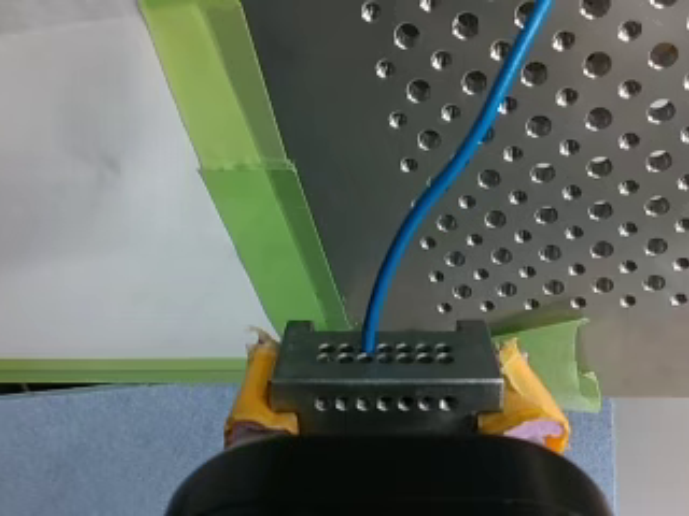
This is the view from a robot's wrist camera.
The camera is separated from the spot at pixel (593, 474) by 0.414 metres.
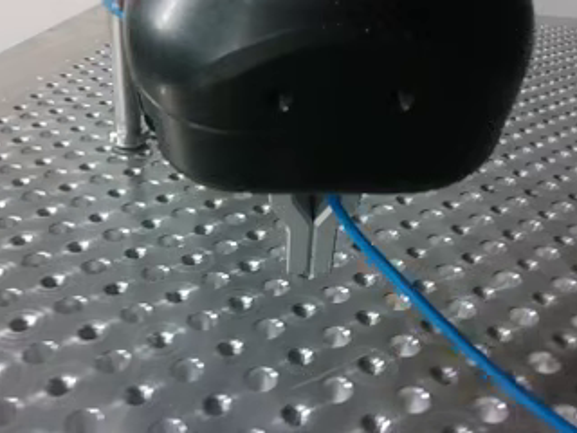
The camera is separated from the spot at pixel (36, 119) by 0.280 metres.
